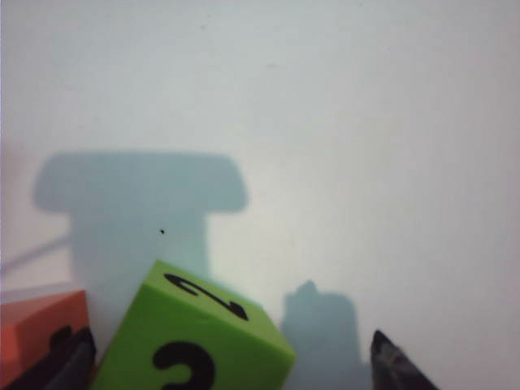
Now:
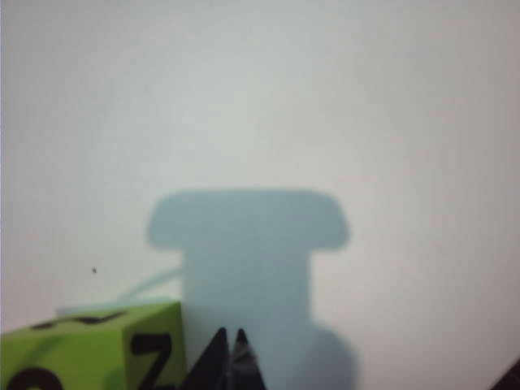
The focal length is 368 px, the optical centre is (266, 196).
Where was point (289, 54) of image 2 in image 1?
[418, 87]
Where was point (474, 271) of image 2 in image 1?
[506, 334]
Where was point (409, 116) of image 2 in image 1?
[499, 185]
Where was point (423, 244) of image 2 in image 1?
[476, 300]
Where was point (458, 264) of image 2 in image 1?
[497, 325]
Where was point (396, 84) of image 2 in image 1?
[497, 152]
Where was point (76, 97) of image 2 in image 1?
[197, 41]
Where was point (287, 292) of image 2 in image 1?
[350, 307]
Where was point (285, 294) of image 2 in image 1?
[348, 308]
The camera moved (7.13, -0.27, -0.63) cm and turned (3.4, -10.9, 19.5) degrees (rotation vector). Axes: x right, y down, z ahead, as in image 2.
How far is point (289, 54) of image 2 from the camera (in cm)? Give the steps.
Match in image 1: (418, 87)
Lens distortion: small
Corrected for the turn = (418, 87) rotated by (-3.4, 10.9, -19.5) degrees = (455, 42)
Parallax in x = 455 - 289 = 166 px
Pixels from centre = 455 - 266 = 189 px
Depth = (focal length * move right - pixels from centre * move ahead) / parallax = (368 * 7.13 - 189 * (-0.63)) / 166 = (2623.84 - (-119.07)) / 166 = 2742.91 / 166 = 16.5 cm
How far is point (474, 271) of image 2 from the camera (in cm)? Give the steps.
Match in image 1: (506, 334)
Lens distortion: small
Corrected for the turn = (506, 334) rotated by (-3.4, 10.9, -19.5) degrees = (673, 266)
Parallax in x = 673 - 474 = 199 px
Pixels from centre = 673 - 266 = 407 px
Depth = (focal length * move right - pixels from centre * move ahead) / parallax = (368 * 7.13 - 407 * (-0.63)) / 199 = (2623.84 - (-256.41)) / 199 = 2880.25 / 199 = 14.5 cm
